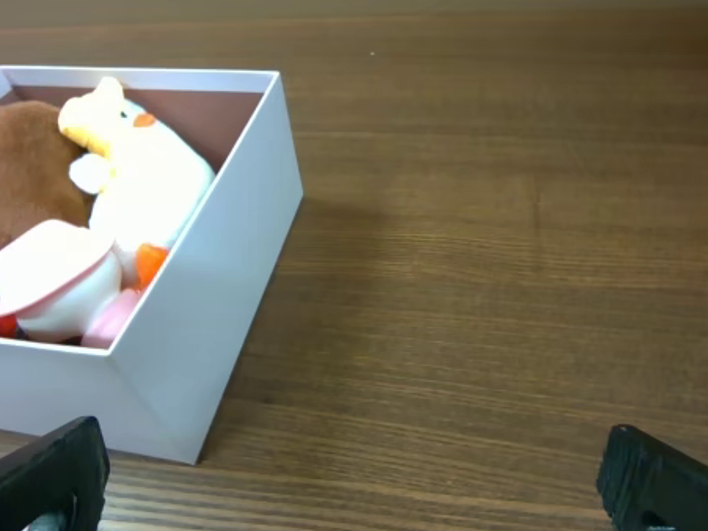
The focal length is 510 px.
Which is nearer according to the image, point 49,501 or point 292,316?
point 49,501

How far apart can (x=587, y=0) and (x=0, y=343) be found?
596mm

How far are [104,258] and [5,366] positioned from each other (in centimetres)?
6.2

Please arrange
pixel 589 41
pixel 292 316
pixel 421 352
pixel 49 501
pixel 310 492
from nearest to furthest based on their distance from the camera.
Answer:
pixel 49 501 < pixel 310 492 < pixel 421 352 < pixel 292 316 < pixel 589 41

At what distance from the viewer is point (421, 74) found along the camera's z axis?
46.3 cm

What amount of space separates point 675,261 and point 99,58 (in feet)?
1.86

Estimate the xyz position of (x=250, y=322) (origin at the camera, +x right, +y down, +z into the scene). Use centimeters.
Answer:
(-5.7, 3.2, 28.3)

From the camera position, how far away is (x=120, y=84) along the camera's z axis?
0.31 m

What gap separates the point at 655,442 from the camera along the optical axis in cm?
8.2

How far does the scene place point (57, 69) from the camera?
12.44 inches

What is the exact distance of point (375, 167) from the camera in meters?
0.37

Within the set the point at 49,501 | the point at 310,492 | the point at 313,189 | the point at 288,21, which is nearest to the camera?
the point at 49,501

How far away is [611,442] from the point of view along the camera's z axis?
0.09 meters

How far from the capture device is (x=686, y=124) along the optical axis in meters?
0.38

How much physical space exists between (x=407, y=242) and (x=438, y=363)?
0.09m

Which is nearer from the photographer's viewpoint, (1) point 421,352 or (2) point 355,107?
(1) point 421,352

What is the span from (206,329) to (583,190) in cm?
25.7

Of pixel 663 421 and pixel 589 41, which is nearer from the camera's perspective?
pixel 663 421

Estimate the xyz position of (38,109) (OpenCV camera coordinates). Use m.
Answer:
(-0.185, -0.092, 0.299)

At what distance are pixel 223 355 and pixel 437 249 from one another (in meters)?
0.14

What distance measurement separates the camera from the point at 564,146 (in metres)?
0.37

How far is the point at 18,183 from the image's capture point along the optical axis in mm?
272

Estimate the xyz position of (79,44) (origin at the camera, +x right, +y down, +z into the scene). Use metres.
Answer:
(-0.310, -0.249, 0.572)
